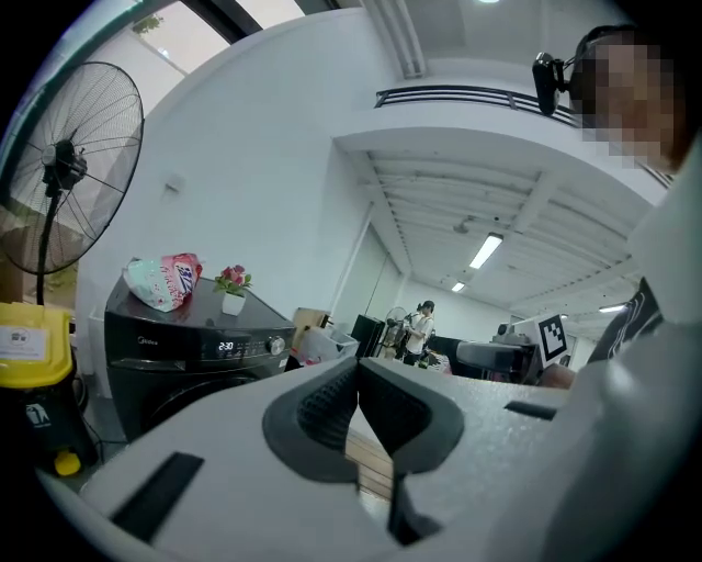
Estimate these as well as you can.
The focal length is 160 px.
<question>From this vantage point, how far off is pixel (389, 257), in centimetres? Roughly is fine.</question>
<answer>414 cm</answer>
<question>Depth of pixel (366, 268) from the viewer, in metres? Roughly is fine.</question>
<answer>3.16 m</answer>
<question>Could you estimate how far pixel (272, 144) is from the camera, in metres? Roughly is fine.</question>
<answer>0.93 m</answer>
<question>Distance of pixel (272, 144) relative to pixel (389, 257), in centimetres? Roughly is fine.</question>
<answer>357 cm</answer>
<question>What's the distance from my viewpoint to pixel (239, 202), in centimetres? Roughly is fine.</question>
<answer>92 cm</answer>
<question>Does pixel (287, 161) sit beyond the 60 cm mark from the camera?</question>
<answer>yes</answer>
